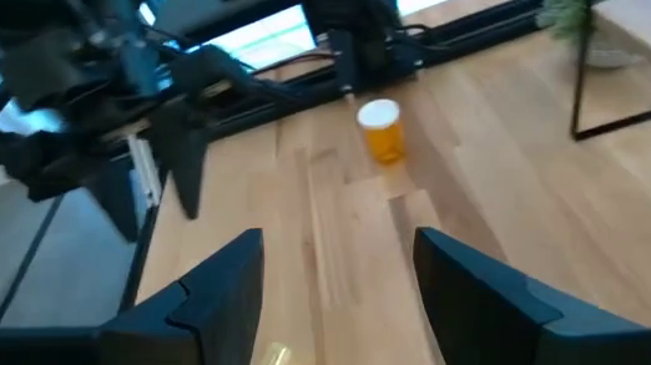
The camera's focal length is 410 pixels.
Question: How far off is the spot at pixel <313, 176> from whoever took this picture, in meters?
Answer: Its depth is about 0.516 m.

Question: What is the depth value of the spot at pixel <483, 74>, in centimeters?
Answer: It's 54.5 cm away.

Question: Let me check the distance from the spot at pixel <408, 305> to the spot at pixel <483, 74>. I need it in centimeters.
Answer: About 34.1 cm.

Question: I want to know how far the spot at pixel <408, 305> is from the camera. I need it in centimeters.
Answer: Around 36.5 cm.

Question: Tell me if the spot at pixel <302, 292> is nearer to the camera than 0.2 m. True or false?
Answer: false

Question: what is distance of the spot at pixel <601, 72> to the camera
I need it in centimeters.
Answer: Around 48.0 cm.

